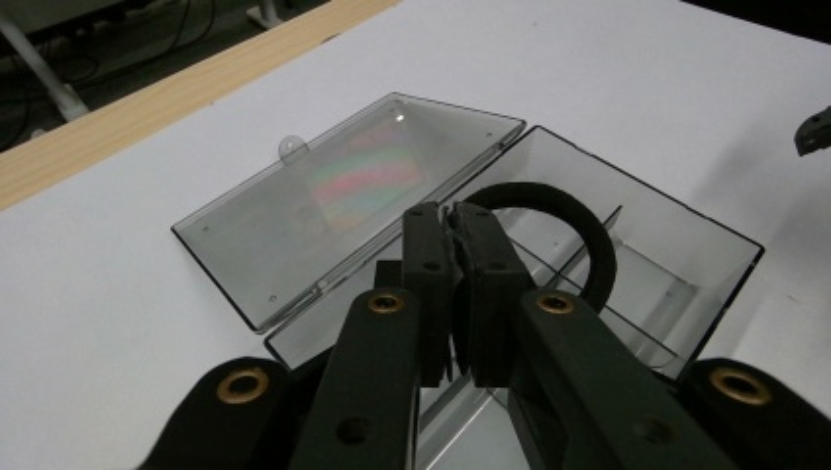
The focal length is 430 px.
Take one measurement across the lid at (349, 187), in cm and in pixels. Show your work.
Actual size: about 20.5 cm
Edge pixels: (216, 283), (460, 108)
Size in the image = sqrt((460 - 216)^2 + (283 - 108)^2) = 300 px
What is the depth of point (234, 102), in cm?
32.9
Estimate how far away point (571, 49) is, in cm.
36.7
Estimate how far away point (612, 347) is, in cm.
6.3
